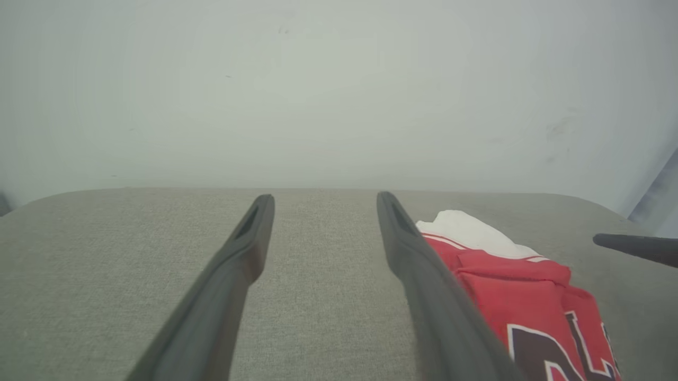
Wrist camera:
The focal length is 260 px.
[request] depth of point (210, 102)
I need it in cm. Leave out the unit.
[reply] 52.8
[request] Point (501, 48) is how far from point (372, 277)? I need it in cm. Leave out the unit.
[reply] 59.5
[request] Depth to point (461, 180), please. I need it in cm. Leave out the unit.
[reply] 71.3
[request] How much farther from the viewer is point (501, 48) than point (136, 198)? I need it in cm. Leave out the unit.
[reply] 18.0
